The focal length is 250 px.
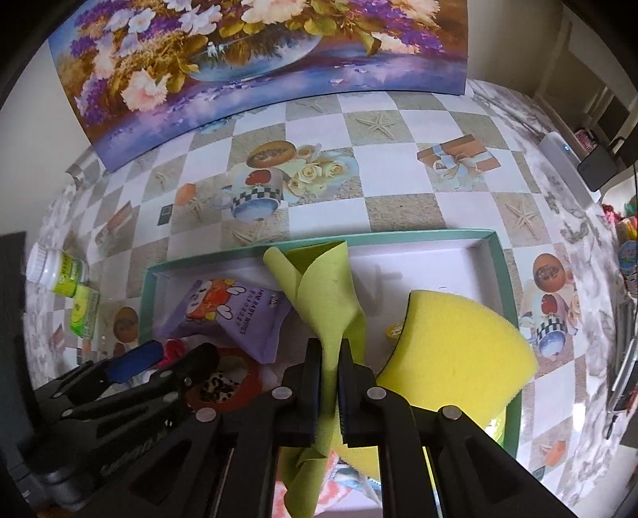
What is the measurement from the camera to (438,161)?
0.671 feet

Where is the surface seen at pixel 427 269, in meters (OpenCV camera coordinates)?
(0.081, -0.009, 0.178)

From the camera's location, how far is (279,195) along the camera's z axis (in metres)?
0.212

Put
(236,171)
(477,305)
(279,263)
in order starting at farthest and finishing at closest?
(236,171)
(279,263)
(477,305)

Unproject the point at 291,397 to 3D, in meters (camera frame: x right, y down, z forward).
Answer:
(-0.011, 0.039, 0.074)

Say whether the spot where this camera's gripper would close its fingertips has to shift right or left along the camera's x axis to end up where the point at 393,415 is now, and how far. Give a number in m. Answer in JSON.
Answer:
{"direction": "right", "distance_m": 0.020}

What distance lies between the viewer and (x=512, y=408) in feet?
0.394

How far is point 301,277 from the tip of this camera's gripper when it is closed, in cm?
4.1

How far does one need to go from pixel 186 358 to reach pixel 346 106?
298 mm

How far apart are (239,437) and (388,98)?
34.3 cm

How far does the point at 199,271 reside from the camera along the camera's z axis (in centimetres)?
18.8

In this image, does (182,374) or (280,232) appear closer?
(182,374)

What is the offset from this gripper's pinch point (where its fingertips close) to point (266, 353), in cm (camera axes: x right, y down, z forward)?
(-3.6, 0.8, 1.2)

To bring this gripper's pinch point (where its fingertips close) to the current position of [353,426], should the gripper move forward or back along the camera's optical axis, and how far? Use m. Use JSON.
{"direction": "back", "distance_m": 0.065}

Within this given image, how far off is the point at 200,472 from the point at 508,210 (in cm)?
28.4

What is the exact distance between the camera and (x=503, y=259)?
14.5 centimetres

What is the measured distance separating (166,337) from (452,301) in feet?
0.586

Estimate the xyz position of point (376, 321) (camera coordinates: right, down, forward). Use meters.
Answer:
(0.039, 0.030, 0.172)

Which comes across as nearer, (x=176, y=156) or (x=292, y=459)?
(x=292, y=459)

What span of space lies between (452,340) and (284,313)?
4.24 inches

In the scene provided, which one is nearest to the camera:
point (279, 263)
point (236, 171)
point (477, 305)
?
point (477, 305)

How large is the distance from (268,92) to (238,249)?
0.230 meters

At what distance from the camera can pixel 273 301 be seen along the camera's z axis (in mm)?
170

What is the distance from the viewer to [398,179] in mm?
203

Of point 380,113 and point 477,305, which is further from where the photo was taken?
point 380,113

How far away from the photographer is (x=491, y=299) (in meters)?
0.162

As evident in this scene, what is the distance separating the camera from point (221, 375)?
0.523 feet
